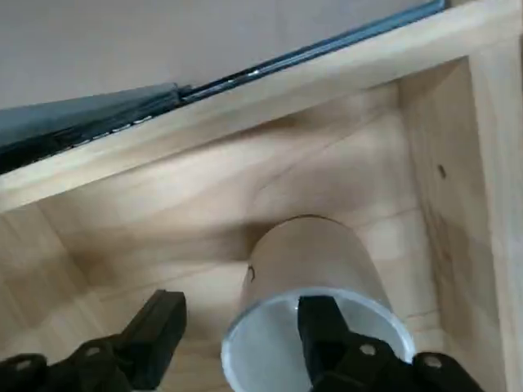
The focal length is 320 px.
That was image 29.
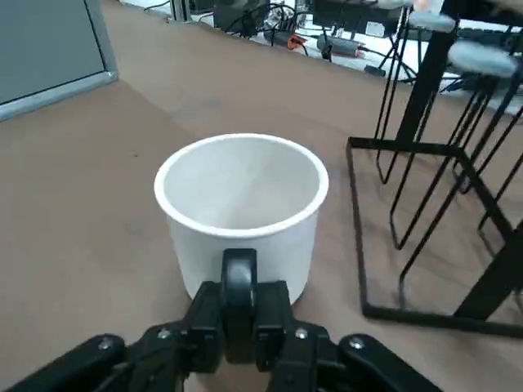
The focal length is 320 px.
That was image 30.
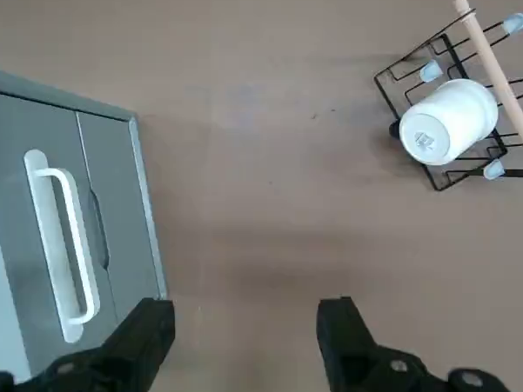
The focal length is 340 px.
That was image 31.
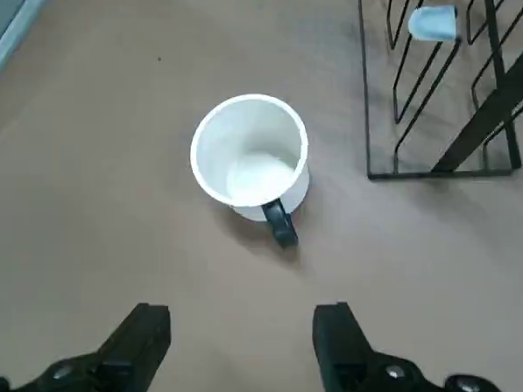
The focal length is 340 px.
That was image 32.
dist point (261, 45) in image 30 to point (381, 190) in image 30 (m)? 0.546
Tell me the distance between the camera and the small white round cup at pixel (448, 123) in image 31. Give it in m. 0.401
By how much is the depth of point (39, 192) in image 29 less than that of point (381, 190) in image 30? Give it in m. 0.184
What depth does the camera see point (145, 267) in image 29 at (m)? 0.255
